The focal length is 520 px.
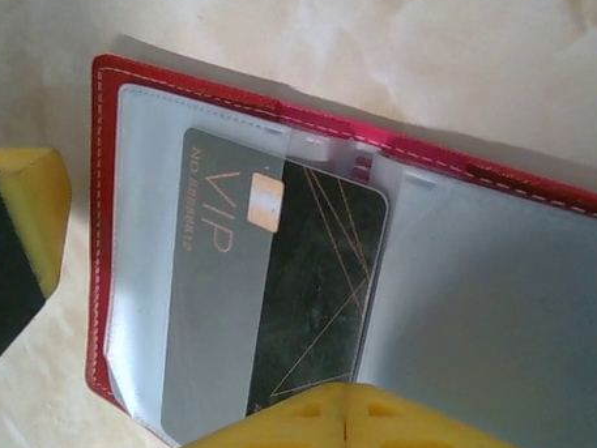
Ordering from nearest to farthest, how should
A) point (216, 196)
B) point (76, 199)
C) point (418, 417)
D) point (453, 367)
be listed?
point (418, 417) → point (453, 367) → point (216, 196) → point (76, 199)

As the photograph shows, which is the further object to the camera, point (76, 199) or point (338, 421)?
point (76, 199)

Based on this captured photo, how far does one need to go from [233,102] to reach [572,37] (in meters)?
0.070

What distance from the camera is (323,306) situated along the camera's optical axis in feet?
0.364

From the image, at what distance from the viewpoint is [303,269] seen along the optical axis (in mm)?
112

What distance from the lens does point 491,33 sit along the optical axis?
0.274 feet

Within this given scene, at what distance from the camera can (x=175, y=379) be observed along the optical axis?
0.478 ft

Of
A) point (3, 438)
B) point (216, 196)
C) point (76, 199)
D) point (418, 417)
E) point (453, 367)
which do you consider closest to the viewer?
point (418, 417)

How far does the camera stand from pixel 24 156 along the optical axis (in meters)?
0.134

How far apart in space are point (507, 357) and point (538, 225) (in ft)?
0.082

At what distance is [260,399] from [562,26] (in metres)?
0.103

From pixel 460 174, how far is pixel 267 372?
6.7cm

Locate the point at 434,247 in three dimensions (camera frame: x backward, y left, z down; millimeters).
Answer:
(-94, -25, 4)

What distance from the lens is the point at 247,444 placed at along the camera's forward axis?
72mm

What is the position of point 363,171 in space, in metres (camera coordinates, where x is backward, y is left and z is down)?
(-0.099, -0.013, -0.010)

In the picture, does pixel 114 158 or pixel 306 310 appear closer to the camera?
pixel 306 310

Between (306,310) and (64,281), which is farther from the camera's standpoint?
(64,281)

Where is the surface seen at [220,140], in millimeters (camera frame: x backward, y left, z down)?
(-118, 18, -19)

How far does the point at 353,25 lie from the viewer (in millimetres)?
98

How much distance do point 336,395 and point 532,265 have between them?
0.130 feet

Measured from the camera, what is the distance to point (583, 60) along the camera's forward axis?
7.6cm

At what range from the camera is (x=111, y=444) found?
0.187 metres
